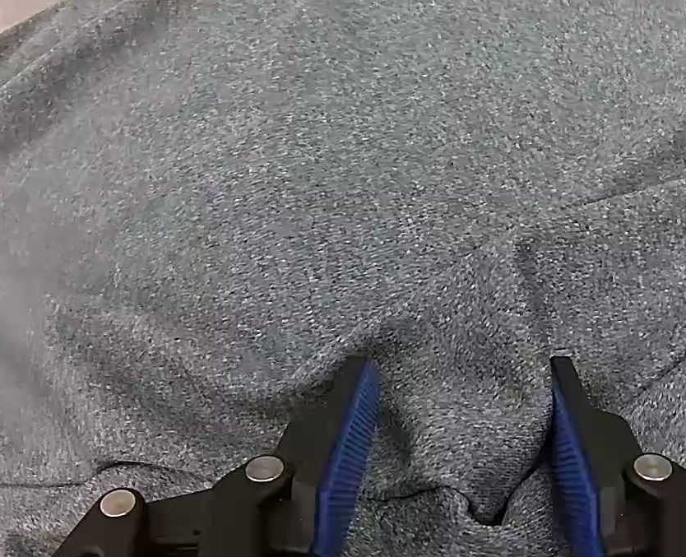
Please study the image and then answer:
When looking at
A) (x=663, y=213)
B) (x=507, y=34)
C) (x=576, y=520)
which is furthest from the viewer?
(x=507, y=34)

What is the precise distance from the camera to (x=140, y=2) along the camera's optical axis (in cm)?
20.4

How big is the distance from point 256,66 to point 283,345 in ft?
0.346

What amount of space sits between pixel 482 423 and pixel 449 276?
1.51 inches

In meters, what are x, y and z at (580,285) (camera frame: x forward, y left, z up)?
(0.117, -0.059, -0.002)

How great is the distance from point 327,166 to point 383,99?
1.20 inches

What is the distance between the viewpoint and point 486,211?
0.133m

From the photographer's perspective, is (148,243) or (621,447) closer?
(621,447)

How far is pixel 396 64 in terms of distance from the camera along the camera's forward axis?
16.3 cm

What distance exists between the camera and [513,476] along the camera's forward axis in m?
0.106

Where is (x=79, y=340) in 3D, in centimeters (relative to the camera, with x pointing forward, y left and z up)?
(14.1, 8.2, -1.9)

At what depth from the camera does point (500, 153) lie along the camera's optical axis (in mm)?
140

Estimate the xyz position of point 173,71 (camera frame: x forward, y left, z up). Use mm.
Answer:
(186, 72, 80)

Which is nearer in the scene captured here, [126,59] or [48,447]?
[48,447]

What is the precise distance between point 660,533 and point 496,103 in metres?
0.131

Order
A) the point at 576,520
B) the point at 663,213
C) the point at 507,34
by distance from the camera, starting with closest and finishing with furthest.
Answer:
1. the point at 576,520
2. the point at 663,213
3. the point at 507,34

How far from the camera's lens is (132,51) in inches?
7.81

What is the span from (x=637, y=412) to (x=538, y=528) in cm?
3.6

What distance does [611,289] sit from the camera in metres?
0.115

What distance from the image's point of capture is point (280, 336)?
133 mm

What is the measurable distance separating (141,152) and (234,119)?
3.7 centimetres

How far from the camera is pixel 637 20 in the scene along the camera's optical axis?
15.3 cm

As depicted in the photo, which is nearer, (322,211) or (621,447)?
(621,447)
